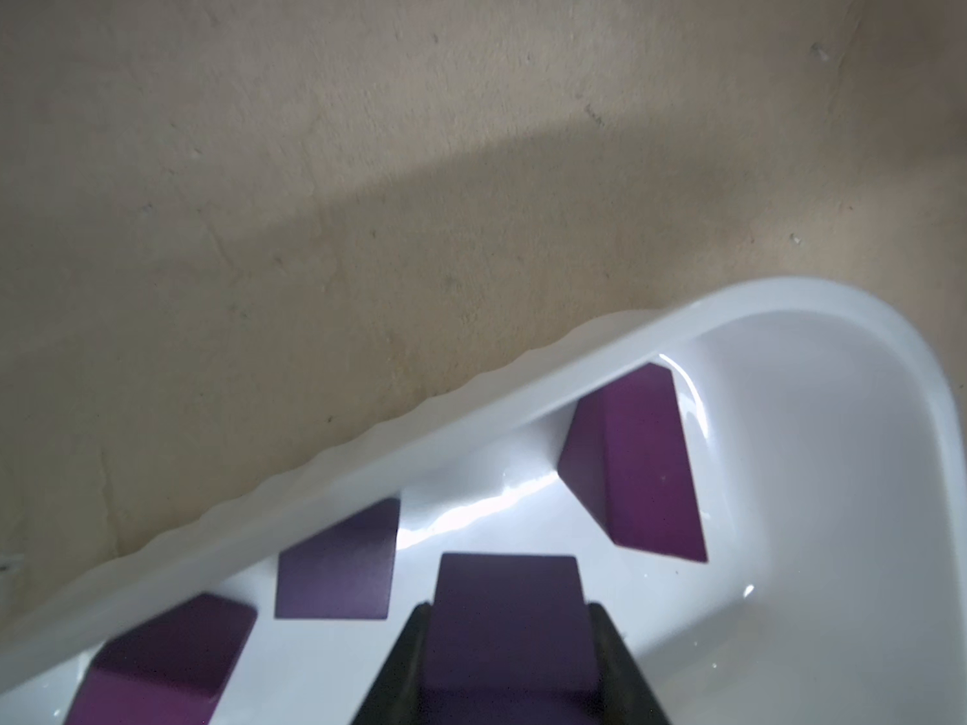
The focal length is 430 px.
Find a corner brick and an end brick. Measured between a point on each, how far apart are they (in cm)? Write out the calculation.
Corner brick: at (638, 469), depth ≈ 11.6 cm
End brick: at (156, 678), depth ≈ 10.2 cm
Gap across the image ≈ 12.5 cm
Depth gap = 11.6 - 10.2 = 1.4 cm
Distance = sqrt(gap across the image^2 + depth gap^2) = sqrt(12.5^2 + 1.4^2) = 12.6 cm
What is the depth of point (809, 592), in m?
0.15
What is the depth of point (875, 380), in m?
0.09
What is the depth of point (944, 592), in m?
0.10
